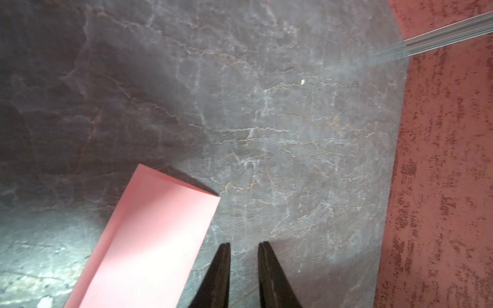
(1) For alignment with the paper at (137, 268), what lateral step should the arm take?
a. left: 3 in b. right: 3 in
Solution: a.
